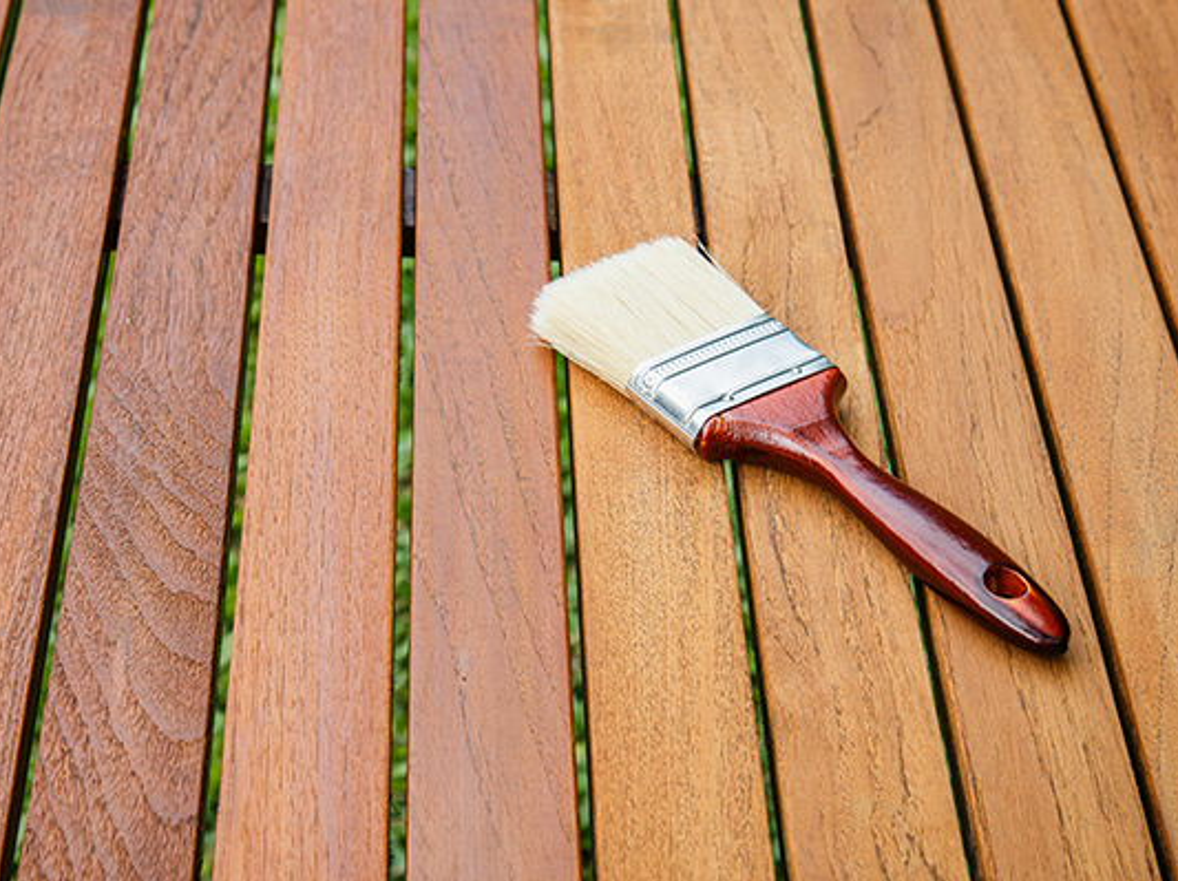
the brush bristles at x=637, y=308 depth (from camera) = 511 millimeters
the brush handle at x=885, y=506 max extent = 121 millimeters
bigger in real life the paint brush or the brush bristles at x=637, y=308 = the paint brush
